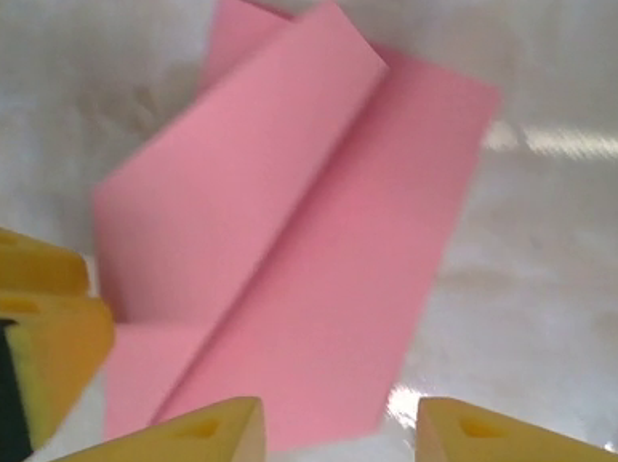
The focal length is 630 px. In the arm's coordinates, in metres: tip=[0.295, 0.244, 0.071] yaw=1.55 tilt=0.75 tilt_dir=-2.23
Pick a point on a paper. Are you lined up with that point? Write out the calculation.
Paper: at (314, 338)
Where the gripper would land if lowered straight down: (502, 335)
Error right in the picture ≈ -0.055 m
Error up in the picture ≈ -0.009 m
Picture right, in the arm's axes = (cos(yaw), sin(yaw)) = (cos(1.55), sin(1.55)) = (0.021, 1.000)
Picture up, in the arm's axes = (-sin(yaw), cos(yaw)) = (-1.000, 0.021)
Move = error right × picture right + error up × picture up = -0.055 × (0.021, 1.000) + (-0.009) × (-1.000, 0.021) = (0.008, -0.055) m
Goal = tip + move = (0.295, 0.244) + (0.008, -0.055) = (0.303, 0.189) m
Distance to move = √(0.008² + (-0.055)²) = 0.056 m
Lined up (within 0.02 m)? 0.056 ≥ 0.02, so no
